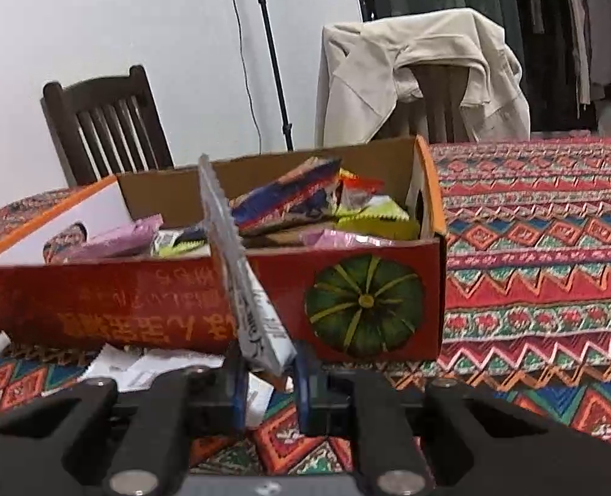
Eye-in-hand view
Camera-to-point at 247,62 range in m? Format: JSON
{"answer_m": 1.75}
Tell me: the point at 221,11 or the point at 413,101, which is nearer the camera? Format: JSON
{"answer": "point at 413,101"}
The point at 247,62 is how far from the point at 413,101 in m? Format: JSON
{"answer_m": 0.89}
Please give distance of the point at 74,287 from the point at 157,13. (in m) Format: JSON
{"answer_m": 1.33}
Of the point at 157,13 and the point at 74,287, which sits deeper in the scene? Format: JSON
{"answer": "point at 157,13"}
